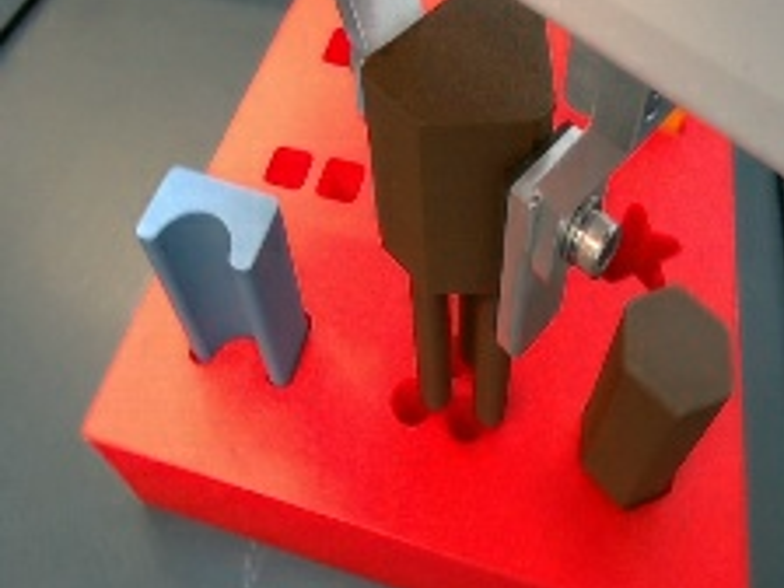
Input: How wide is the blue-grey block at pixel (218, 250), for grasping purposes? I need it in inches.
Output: 1.6
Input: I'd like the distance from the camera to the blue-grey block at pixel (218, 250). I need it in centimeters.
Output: 17.9
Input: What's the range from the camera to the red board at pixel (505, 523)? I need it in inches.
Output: 7.2
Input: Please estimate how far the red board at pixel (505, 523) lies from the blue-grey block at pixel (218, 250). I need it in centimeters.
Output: 11.6
